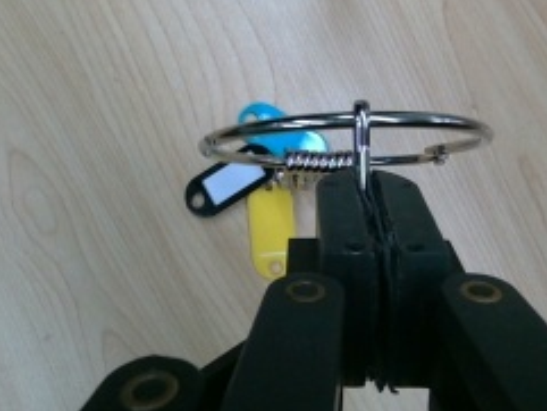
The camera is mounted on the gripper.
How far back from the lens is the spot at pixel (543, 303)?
24.2 cm, roughly.
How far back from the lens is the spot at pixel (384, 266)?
8.3 cm, roughly.
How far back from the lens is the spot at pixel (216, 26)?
24.9 cm, roughly.
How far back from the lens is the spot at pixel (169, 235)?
24.5 cm, roughly.
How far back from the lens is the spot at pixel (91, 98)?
24.8 cm, roughly.
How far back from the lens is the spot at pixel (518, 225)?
24.3 cm, roughly.
